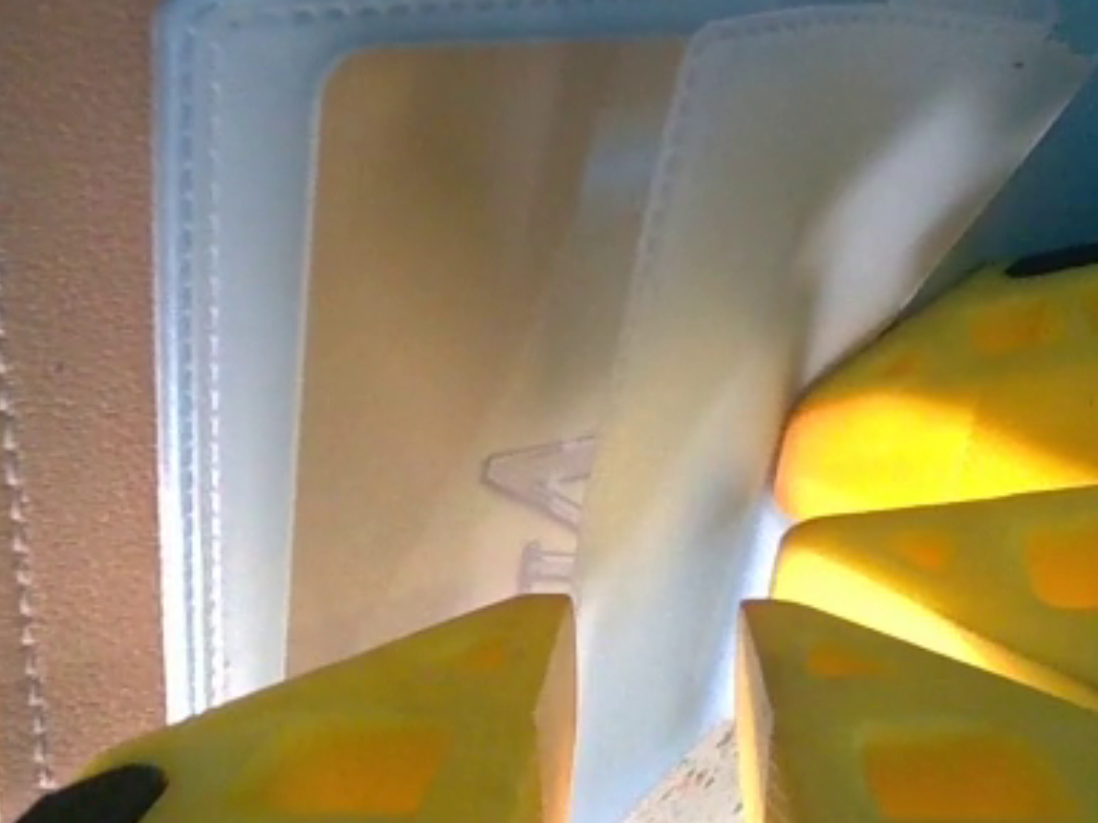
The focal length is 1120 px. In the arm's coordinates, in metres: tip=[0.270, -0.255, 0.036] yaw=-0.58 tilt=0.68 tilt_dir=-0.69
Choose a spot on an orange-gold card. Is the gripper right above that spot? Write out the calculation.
Orange-gold card: pixel (442, 334)
Spot straight below the gripper: (517, 514)
Error right in the picture ≈ -0.005 m
Error up in the picture ≈ 0.024 m
Picture right, in the arm's axes = (cos(yaw), sin(yaw)) = (cos(-0.58), sin(-0.58)) = (0.836, -0.548)
Picture up, in the arm's axes = (-sin(yaw), cos(yaw)) = (0.548, 0.836)
Move = error right × picture right + error up × picture up = -0.005 × (0.836, -0.548) + 0.024 × (0.548, 0.836) = (0.009, 0.023) m
Goal = tip + move = (0.270, -0.255) + (0.009, 0.023) = (0.279, -0.232) m
Length of the move = √(0.009² + 0.023²) = 0.025 m
Lined up (within 0.02 m)? 0.025 ≥ 0.02, so no
